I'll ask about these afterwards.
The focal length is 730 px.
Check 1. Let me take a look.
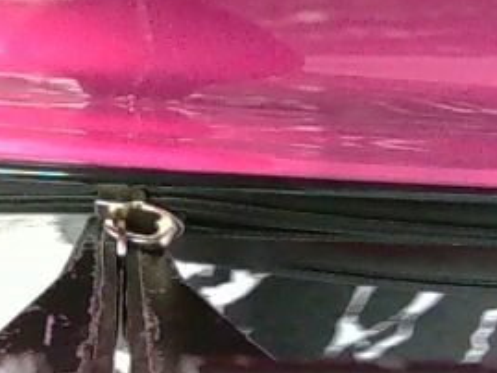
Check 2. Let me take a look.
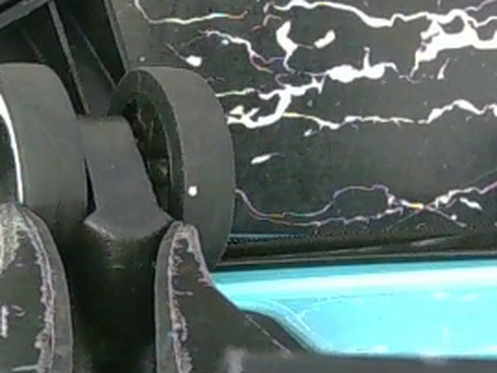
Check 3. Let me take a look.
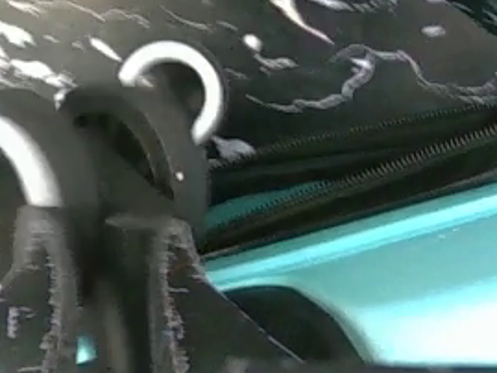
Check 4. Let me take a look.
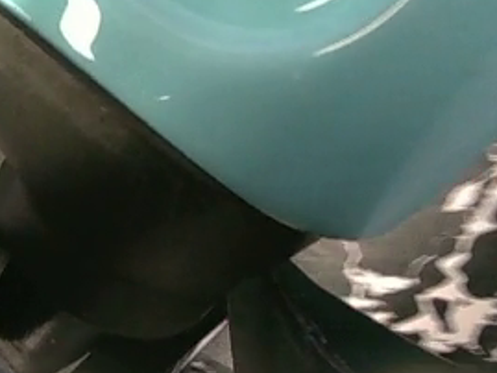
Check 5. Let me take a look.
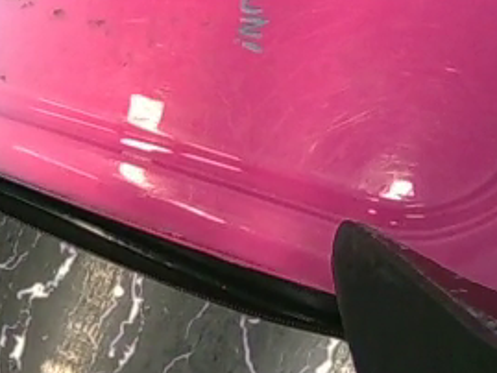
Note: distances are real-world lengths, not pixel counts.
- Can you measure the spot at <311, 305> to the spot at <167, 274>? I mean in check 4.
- 1.9 centimeters
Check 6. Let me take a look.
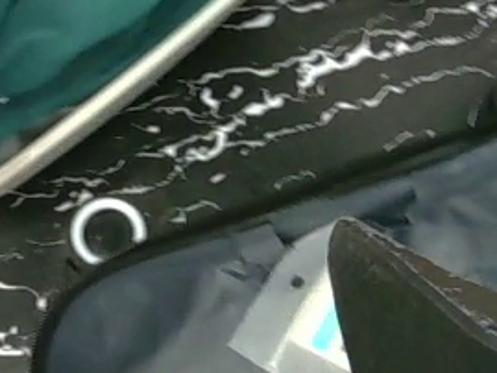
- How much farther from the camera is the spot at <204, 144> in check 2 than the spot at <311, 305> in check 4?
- 4.1 centimeters
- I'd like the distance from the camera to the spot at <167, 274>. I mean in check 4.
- 9.9 centimeters
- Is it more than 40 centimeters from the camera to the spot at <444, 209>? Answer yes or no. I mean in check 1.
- No
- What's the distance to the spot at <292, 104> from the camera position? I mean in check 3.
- 37.1 centimeters
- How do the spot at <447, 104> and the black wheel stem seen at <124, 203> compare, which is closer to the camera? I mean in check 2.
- The black wheel stem seen at <124, 203>
